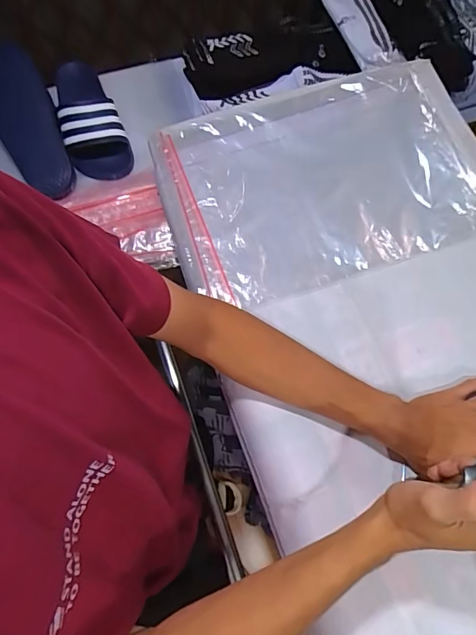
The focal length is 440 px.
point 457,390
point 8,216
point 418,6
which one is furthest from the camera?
point 418,6

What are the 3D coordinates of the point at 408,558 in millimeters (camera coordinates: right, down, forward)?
(187, 264, 487)

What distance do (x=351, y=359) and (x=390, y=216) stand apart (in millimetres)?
217

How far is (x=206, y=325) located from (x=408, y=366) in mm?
259

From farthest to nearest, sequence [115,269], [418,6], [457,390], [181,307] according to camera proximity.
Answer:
1. [418,6]
2. [457,390]
3. [181,307]
4. [115,269]

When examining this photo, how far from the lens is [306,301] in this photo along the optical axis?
0.571 metres

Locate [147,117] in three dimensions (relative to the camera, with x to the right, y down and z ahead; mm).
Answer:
(-160, -352, 783)

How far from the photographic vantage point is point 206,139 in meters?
0.648

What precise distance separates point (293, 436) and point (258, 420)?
0.047 meters

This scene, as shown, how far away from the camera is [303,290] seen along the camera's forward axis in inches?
22.63

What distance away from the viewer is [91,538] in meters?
0.315

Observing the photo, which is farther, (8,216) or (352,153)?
(352,153)

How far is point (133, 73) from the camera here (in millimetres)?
803

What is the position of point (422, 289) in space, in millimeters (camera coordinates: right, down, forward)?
(242, -37, 583)

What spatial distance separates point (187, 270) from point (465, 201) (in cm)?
39.4

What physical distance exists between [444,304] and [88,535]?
0.485m

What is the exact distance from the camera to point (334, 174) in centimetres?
64.6

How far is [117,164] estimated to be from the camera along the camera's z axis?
73.2 cm

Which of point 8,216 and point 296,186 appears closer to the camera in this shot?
point 8,216

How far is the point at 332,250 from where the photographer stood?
1.971 feet

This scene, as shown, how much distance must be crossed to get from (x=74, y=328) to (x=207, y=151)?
42.6cm

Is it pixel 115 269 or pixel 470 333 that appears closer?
pixel 115 269

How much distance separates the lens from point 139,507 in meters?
0.380
